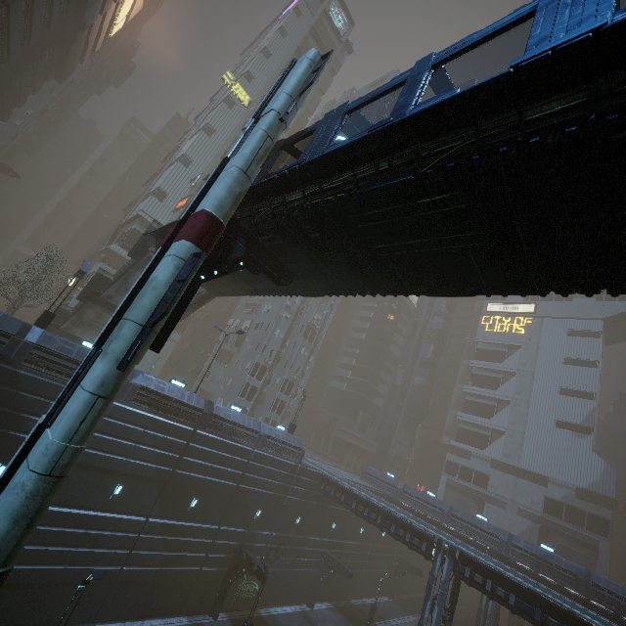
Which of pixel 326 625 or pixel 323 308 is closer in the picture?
pixel 326 625

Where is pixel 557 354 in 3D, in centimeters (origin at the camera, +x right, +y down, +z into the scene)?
(4678, 797, 6000)

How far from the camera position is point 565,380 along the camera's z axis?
57.0m

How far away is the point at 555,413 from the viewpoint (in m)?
55.6

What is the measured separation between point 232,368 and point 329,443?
27.1 metres

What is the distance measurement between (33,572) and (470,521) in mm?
37978

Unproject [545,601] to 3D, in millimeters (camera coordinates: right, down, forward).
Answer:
(13928, 17270, 18766)

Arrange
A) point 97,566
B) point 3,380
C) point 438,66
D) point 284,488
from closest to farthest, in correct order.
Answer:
1. point 438,66
2. point 3,380
3. point 97,566
4. point 284,488

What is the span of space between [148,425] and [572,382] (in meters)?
67.9

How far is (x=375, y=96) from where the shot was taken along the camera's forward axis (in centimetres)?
886

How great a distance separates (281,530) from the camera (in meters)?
29.0

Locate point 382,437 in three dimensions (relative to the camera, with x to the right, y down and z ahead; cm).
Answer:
(1436, 2560, 6425)

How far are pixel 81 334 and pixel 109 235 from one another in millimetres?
25184

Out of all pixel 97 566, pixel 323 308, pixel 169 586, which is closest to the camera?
pixel 97 566

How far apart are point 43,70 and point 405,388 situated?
78.8m

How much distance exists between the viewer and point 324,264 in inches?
431

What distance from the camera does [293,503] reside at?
97.5 ft

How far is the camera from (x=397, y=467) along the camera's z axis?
2557 inches

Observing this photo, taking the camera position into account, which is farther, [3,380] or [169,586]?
[169,586]

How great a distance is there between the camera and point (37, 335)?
673 inches

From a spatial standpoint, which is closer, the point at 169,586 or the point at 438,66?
the point at 438,66

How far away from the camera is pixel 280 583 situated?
2917 cm

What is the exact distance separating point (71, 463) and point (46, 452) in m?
0.57
